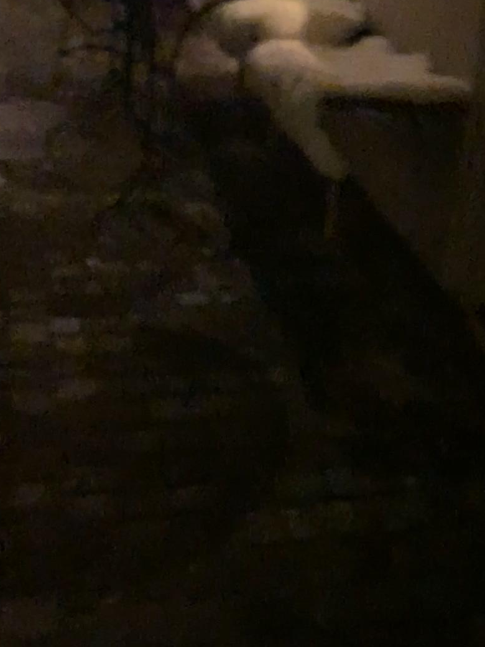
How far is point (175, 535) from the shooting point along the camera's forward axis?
1.89 meters

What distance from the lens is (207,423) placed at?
221 cm

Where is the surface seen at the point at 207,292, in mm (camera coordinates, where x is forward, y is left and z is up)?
(2776, 97, 85)

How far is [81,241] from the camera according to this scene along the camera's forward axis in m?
3.06

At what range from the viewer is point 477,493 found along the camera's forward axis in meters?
2.00

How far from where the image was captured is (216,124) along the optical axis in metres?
4.16

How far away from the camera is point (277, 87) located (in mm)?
2898

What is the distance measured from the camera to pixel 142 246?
10.0ft

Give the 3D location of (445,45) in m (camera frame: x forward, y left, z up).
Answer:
(2.77, -0.56, 0.77)

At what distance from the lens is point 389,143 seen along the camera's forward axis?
3.19m

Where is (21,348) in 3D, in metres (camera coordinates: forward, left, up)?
(2.48, 0.55, -0.06)

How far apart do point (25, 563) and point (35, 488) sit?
0.72 feet

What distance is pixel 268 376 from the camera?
2.39m
